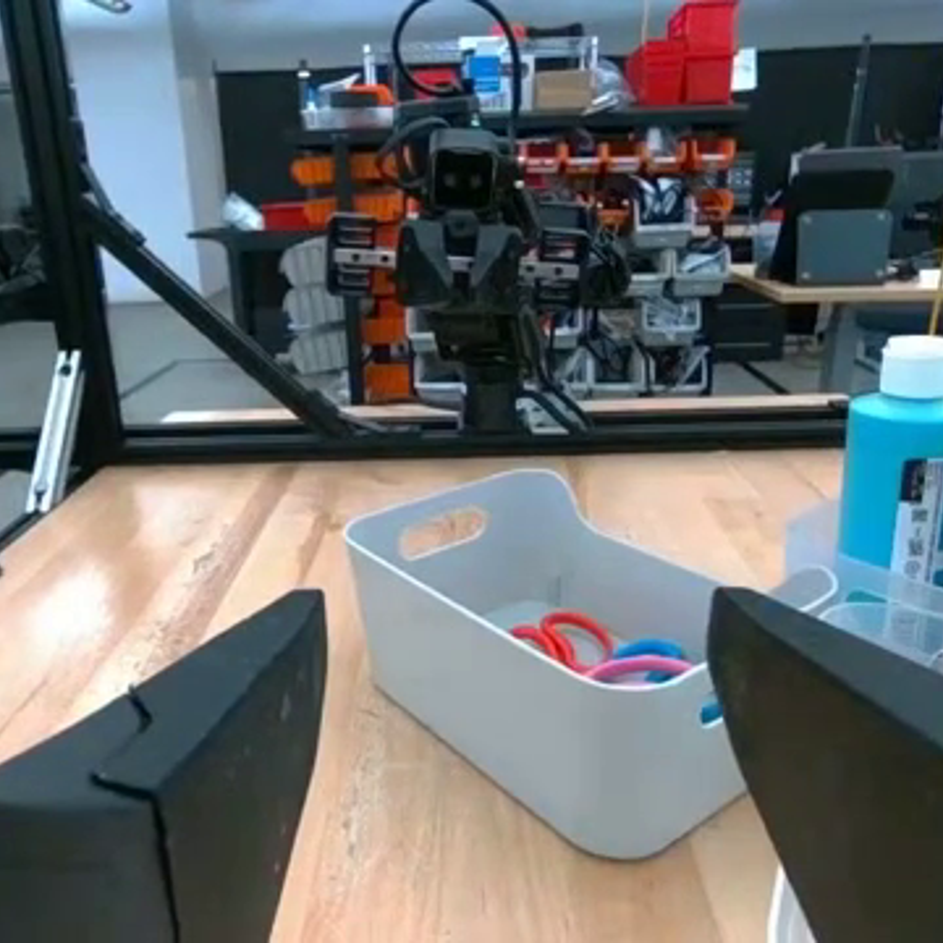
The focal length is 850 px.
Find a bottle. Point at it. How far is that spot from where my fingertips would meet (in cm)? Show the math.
Where the fingertips would meet: at (518, 622), depth ≈ 10.9 cm
Bottle: at (910, 420), depth ≈ 34.6 cm
Ahead = object depth − fingertip depth = 34.6 − 10.9 = 23.7 cm
Right of the fingertips ≈ 18.4 cm
Down from the fingertips ≈ -4.2 cm
Straight-line distance = √(ahead² + right² + down²) = √(23.7² + 18.4² + (-4.2)²) = 30.3 cm
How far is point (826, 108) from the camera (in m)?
4.127
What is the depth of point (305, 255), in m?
2.804
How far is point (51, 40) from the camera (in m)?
0.662
